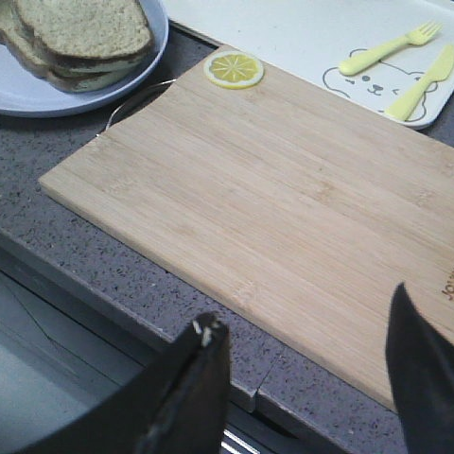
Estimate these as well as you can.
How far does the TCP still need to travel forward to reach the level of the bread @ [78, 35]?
34.8 centimetres

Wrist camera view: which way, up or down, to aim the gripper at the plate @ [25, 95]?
up

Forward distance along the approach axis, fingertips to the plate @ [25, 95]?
34.8 centimetres

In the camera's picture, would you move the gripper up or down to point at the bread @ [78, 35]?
up

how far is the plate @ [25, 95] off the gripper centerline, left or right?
left by 25.7 centimetres

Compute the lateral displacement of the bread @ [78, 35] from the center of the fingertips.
left by 19.9 centimetres

